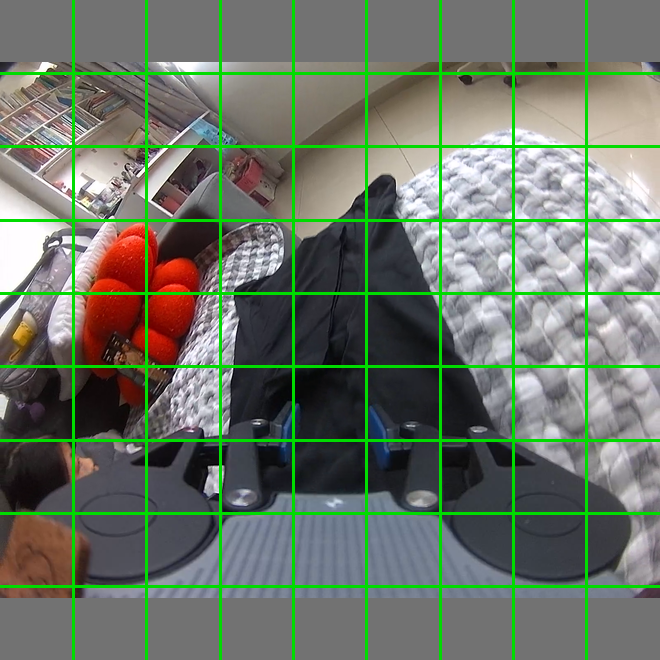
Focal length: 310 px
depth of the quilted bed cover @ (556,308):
0.16 m
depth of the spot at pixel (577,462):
0.11 m
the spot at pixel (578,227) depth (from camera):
0.16 m
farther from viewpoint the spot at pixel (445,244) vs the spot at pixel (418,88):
the spot at pixel (418,88)
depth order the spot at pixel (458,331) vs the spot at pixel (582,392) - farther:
the spot at pixel (458,331)
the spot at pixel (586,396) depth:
0.13 m
